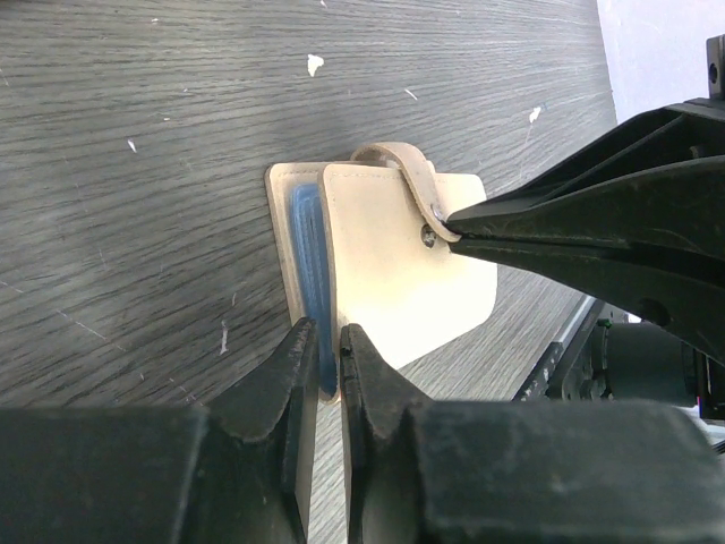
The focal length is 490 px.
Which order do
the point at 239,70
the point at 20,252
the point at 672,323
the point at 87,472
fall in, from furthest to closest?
the point at 239,70 → the point at 672,323 → the point at 20,252 → the point at 87,472

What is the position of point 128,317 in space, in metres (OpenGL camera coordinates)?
(-0.057, -0.011, -0.116)

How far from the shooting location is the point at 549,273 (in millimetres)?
153

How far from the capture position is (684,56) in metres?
0.55

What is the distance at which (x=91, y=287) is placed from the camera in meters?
0.11

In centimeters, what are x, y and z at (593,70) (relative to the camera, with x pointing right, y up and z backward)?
(23.3, 20.3, -50.7)

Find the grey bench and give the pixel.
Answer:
(82, 170)

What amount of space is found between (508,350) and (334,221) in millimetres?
180

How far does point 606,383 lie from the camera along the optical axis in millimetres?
379

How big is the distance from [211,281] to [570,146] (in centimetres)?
37.1

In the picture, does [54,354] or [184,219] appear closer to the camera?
[54,354]

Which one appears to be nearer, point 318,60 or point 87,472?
point 87,472

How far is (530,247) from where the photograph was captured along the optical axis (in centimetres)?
15.5

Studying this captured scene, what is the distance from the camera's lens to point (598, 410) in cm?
3.5

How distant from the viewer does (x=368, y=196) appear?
159 millimetres

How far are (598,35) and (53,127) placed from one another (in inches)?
22.96

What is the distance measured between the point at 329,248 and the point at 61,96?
0.256 ft

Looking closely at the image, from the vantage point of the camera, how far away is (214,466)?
0.04 metres

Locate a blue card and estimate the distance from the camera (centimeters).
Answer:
(308,249), 15.2 centimeters
